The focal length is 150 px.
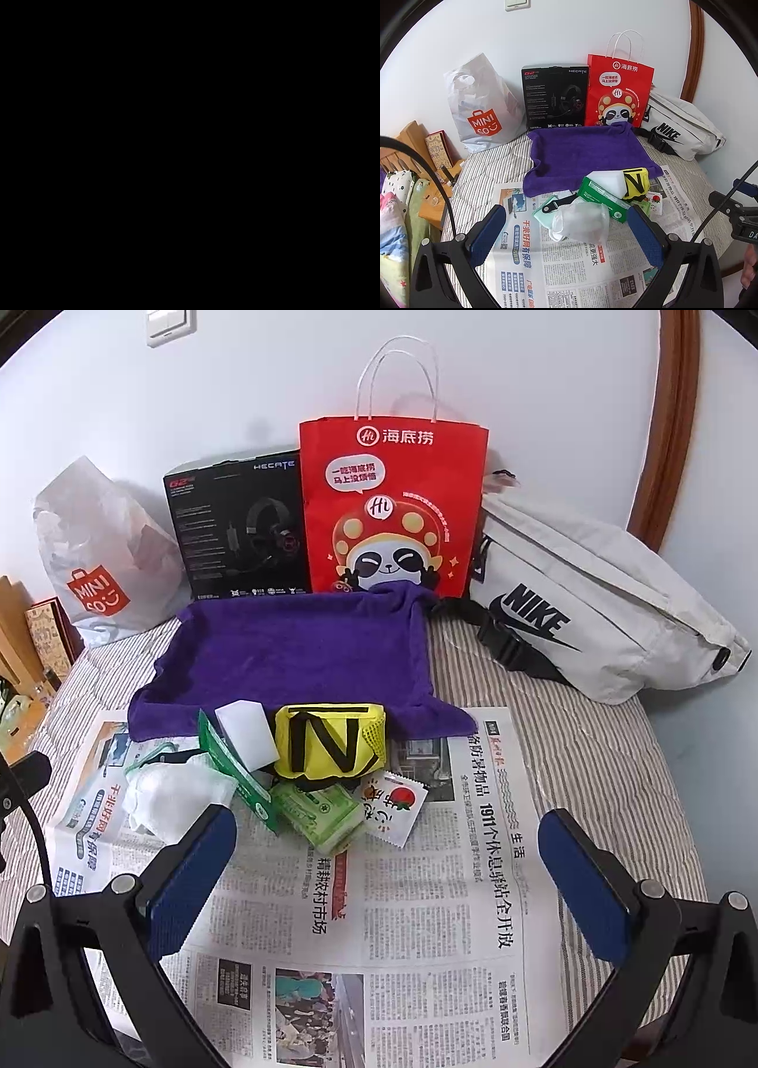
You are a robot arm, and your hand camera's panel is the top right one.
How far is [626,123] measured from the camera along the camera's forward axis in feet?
1.566

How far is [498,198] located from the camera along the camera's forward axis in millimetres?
330

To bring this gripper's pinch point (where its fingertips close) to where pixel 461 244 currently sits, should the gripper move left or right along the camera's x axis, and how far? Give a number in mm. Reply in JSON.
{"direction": "left", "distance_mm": 59}

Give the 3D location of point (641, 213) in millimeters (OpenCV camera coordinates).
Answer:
(55, 36, 93)

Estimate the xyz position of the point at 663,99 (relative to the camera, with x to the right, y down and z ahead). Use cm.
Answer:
(35.3, -23.8, 40.3)

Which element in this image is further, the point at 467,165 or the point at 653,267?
the point at 467,165

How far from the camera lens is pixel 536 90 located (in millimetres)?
416

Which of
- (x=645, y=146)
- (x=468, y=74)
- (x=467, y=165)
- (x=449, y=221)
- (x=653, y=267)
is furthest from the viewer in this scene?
(x=645, y=146)

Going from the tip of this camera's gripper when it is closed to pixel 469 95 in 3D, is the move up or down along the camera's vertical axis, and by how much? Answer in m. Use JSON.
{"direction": "up", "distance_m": 0.209}

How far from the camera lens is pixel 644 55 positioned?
40.9 cm

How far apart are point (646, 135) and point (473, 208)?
641 millimetres

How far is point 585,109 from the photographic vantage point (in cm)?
48.3

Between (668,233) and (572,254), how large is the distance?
227 millimetres

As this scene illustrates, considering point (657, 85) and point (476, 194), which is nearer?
point (476, 194)

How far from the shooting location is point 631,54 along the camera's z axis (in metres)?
0.407

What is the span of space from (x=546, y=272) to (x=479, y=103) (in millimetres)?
418

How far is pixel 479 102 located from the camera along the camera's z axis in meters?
0.301

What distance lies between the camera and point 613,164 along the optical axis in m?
0.412

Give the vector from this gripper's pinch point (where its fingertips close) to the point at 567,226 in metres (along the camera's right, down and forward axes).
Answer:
(0.000, 0.078, 0.118)

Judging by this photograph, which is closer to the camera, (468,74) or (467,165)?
(468,74)

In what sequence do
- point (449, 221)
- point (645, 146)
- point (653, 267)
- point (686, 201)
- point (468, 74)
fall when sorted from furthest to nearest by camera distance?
point (645, 146) → point (686, 201) → point (449, 221) → point (468, 74) → point (653, 267)

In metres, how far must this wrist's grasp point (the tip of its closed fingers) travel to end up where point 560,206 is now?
0.157

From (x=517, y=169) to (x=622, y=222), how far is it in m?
0.308

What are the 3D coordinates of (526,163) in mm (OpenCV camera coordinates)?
(-119, -3, 417)

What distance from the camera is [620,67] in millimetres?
366

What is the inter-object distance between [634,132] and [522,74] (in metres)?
0.465

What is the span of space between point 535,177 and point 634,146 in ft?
1.089
